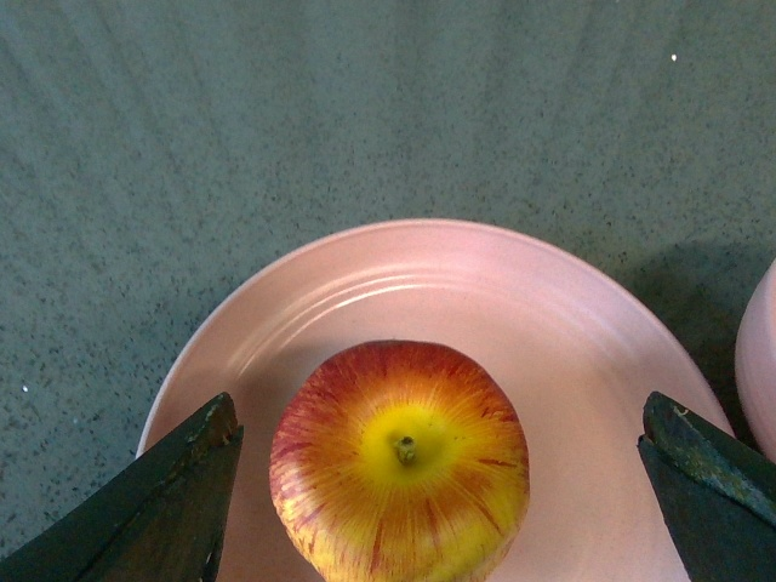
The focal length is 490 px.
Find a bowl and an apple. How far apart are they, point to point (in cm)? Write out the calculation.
Bowl: at (755, 342), depth ≈ 15.5 cm
Apple: at (400, 451), depth ≈ 11.9 cm
Gap in the image plane ≈ 11.8 cm
Depth gap = 15.5 - 11.9 = 3.6 cm
Distance = √(gap in the image plane² + depth gap²) = √(11.8² + 3.6²) = 12.3 cm
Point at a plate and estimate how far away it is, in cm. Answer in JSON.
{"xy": [577, 354], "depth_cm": 19.9}
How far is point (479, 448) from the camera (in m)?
0.118
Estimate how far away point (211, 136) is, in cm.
30.0
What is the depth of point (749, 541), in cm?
7.3
